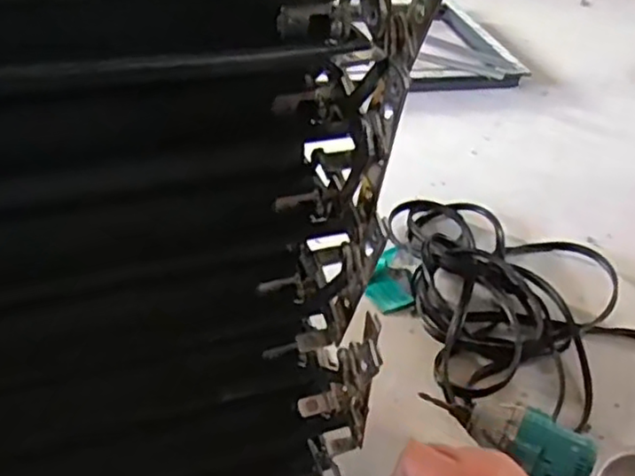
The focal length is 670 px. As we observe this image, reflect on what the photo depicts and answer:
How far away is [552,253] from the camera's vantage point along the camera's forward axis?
1.325m

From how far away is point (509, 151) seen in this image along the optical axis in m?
1.745

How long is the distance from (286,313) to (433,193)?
109.1cm

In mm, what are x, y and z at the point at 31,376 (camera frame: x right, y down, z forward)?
(-185, 90, 450)

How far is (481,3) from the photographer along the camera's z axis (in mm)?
2603

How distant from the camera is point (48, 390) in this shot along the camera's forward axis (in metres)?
0.460

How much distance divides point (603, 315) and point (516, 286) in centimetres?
16.5

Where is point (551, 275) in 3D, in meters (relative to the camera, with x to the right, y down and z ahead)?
(0.448, 0.071, 1.262)

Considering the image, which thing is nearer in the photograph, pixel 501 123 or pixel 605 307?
pixel 605 307

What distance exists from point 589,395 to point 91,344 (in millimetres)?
835

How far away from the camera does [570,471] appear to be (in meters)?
0.624

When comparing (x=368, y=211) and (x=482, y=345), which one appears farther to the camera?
(x=482, y=345)

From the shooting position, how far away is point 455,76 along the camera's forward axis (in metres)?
2.017

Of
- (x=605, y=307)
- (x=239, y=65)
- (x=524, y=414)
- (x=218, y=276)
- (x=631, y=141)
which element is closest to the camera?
(x=239, y=65)

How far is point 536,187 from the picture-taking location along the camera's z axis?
156.9 centimetres

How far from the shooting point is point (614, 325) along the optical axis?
45.49 inches

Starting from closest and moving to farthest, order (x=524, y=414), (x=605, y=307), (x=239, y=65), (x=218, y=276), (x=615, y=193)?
(x=239, y=65) < (x=218, y=276) < (x=524, y=414) < (x=605, y=307) < (x=615, y=193)

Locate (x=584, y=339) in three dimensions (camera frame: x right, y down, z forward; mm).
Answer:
(460, 174, 1129)

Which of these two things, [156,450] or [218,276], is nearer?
[218,276]

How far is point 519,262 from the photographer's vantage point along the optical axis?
1282 millimetres

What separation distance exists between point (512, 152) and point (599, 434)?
92.8 cm

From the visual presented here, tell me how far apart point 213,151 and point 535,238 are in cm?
112.1

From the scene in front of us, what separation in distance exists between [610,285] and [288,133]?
1.007m
